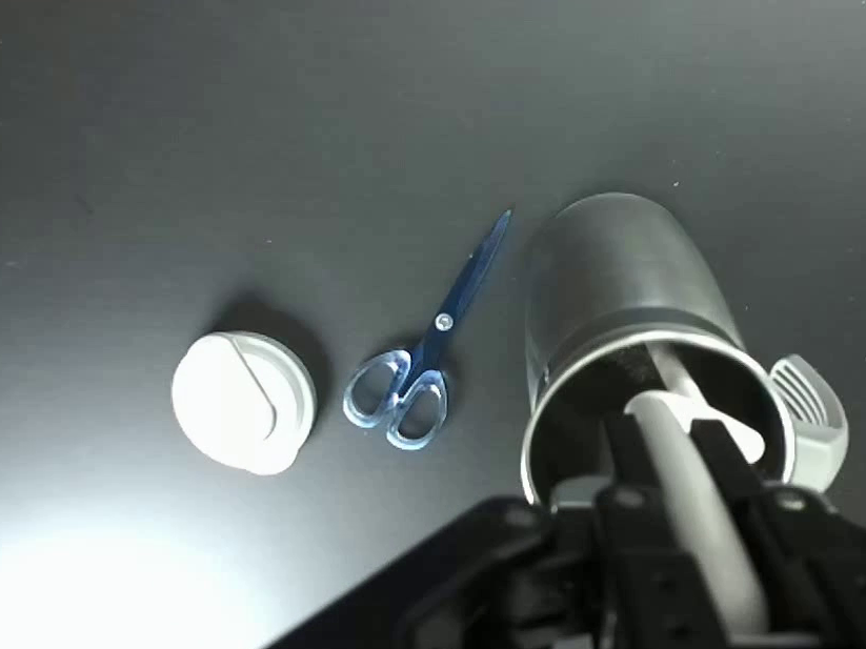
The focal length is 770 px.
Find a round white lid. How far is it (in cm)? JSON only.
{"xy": [245, 401], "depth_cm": 47.3}
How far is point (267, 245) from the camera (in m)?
0.458
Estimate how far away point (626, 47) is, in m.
0.417
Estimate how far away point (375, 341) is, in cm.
47.6
